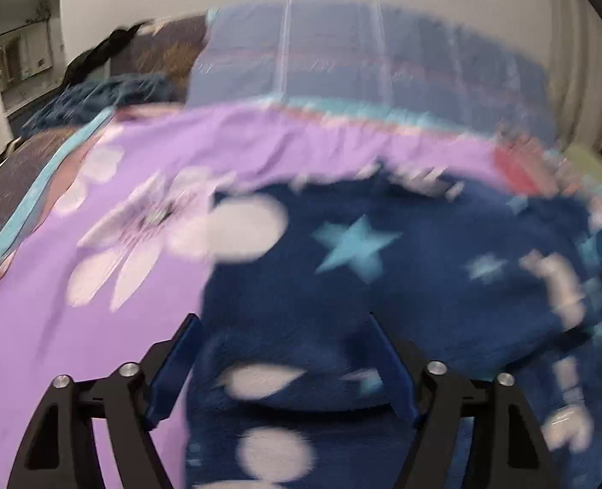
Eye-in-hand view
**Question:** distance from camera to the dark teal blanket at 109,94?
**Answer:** ~22.8in

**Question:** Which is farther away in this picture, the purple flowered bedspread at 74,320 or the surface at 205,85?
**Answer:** The surface at 205,85

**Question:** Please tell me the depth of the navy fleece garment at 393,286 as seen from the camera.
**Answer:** ~6.0in

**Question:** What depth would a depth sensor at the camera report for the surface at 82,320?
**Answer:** ~6.5in

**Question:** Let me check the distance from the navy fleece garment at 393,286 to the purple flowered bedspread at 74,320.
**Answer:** ~10.5in

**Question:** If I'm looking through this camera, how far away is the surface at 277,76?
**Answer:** ~25.0in

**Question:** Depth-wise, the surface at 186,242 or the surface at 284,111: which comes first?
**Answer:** The surface at 186,242

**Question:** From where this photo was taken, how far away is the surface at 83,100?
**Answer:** ~20.4in

